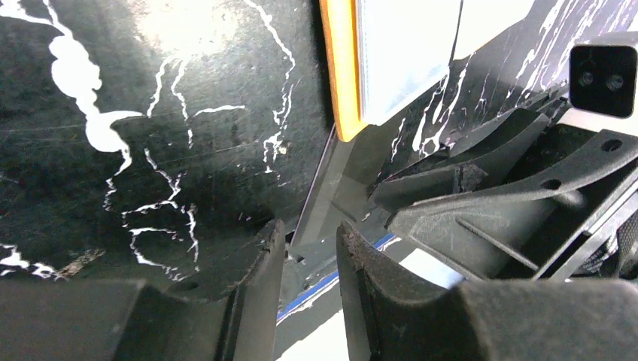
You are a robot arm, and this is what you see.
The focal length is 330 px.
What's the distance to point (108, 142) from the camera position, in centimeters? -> About 8.4 cm.
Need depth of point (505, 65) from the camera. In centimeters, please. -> About 23.4 cm.
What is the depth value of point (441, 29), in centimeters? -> About 13.4 cm.
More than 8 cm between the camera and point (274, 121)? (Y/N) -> Y.
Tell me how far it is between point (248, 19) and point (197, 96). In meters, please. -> About 0.026 m.
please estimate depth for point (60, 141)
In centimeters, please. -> About 7.6 cm.
